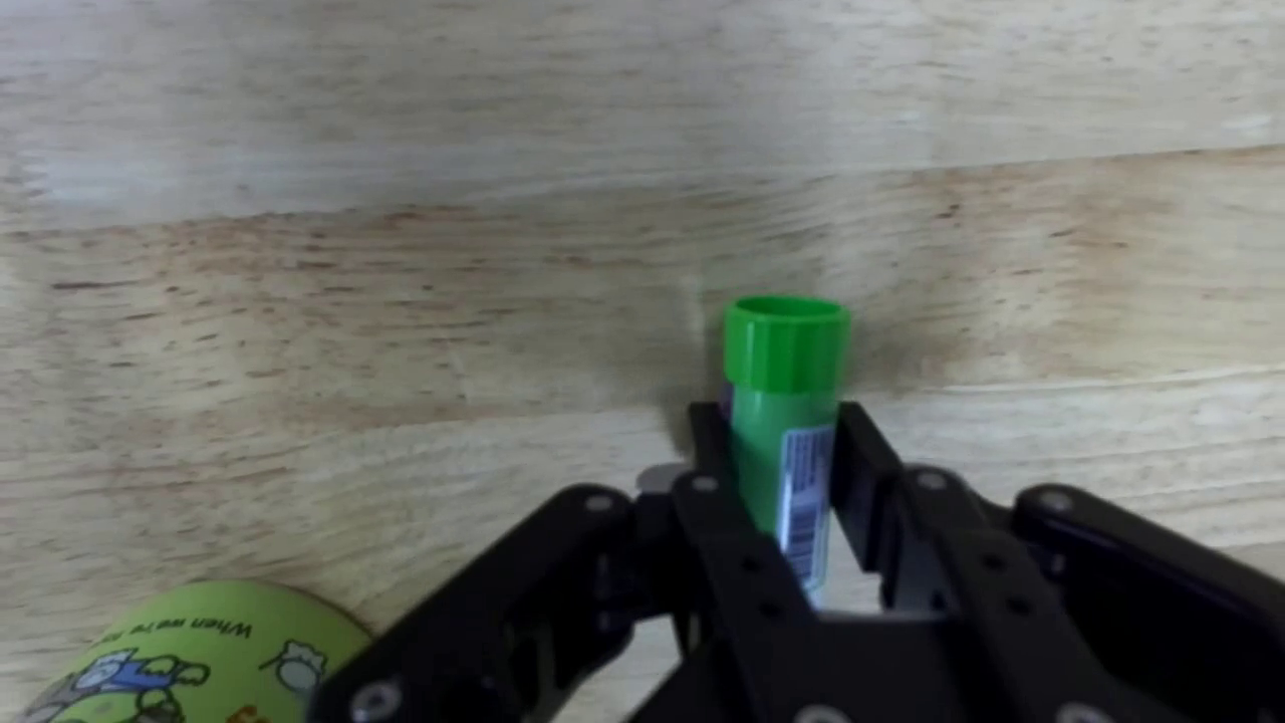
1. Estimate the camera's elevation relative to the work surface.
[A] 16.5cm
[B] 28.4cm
[A]
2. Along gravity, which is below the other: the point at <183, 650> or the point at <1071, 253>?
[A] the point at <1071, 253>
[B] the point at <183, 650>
[A]
